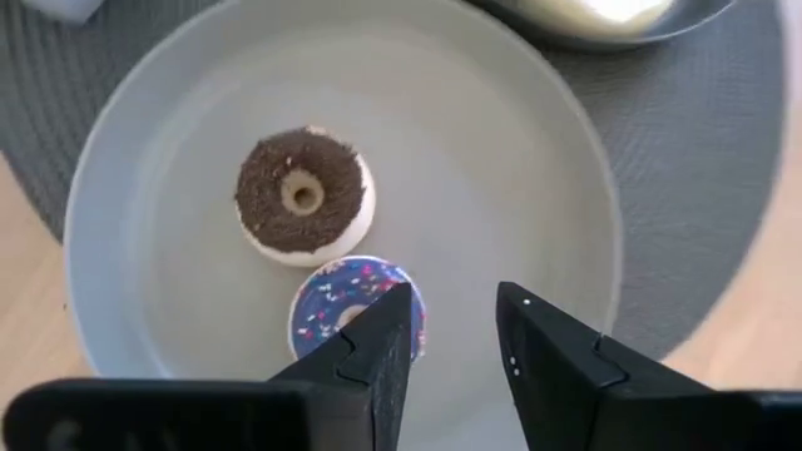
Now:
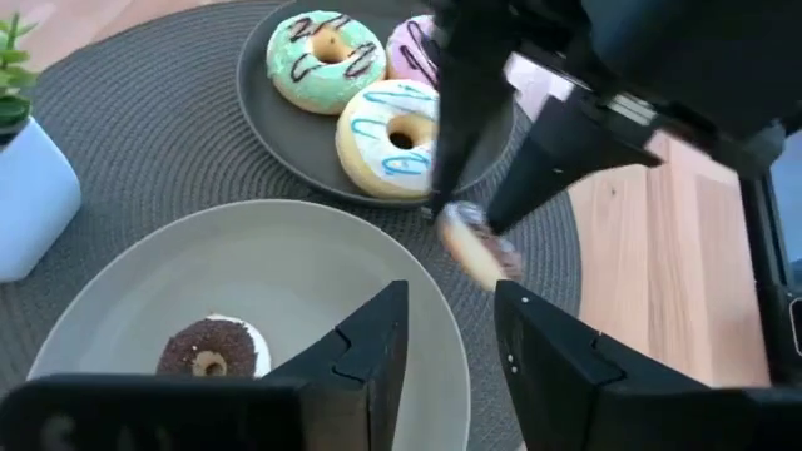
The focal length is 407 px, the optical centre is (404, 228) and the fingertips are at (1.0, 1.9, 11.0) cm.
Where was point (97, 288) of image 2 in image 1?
[157, 68]
